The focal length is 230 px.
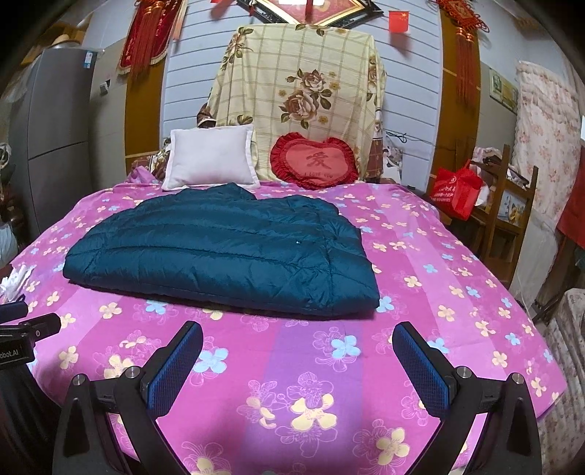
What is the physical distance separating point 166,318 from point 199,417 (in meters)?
0.146

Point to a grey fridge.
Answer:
(55, 139)

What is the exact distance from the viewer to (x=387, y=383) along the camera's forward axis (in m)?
0.209

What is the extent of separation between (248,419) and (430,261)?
497 mm

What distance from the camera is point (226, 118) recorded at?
945 mm

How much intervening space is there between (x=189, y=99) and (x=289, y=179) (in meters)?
0.854

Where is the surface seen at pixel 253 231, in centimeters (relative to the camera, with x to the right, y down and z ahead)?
(-6.1, -4.2, 32.9)

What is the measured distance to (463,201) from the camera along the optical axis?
0.938 metres

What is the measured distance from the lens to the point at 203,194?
459 mm

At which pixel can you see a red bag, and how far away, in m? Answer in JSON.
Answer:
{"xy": [453, 189], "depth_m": 0.987}

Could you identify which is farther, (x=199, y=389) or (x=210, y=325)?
(x=210, y=325)

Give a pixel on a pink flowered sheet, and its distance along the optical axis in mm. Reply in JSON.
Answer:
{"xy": [438, 292], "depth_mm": 362}

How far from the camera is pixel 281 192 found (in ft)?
2.740

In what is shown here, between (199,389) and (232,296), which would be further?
(232,296)

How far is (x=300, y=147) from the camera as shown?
107.5 cm

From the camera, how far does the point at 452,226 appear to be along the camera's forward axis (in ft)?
3.372

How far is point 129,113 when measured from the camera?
984mm

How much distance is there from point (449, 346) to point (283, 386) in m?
0.240

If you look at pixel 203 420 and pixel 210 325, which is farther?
pixel 210 325

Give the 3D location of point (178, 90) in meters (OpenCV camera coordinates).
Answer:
(-0.723, -1.056, 0.974)
